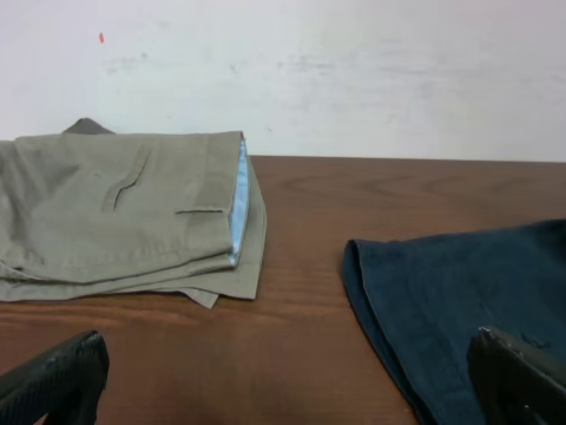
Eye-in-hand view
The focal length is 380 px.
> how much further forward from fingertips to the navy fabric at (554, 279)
22.8 centimeters
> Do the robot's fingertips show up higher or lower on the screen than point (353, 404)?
higher
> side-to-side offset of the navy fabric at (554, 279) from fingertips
25.3 centimeters to the right
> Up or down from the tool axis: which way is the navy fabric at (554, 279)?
down
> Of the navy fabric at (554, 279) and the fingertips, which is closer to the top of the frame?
the navy fabric at (554, 279)
